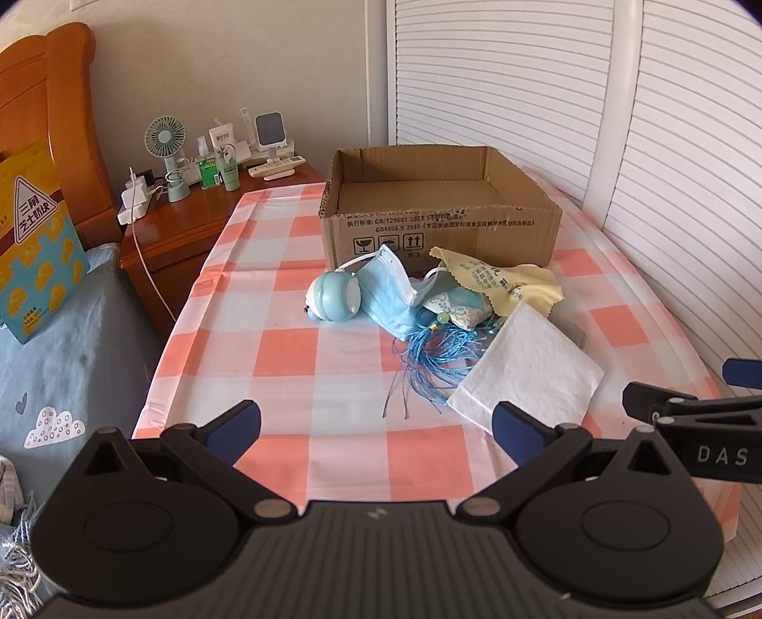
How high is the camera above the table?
22.9cm

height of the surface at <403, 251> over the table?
3.3cm

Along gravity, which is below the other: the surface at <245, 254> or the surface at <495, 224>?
The surface at <245, 254>

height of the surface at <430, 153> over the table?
5.5cm

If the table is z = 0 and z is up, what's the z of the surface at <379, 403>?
0.0cm

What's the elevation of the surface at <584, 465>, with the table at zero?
14.8cm

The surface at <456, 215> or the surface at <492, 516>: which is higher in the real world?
The surface at <492, 516>

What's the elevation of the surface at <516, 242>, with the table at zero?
3.7cm

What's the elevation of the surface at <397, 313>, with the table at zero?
2.3cm

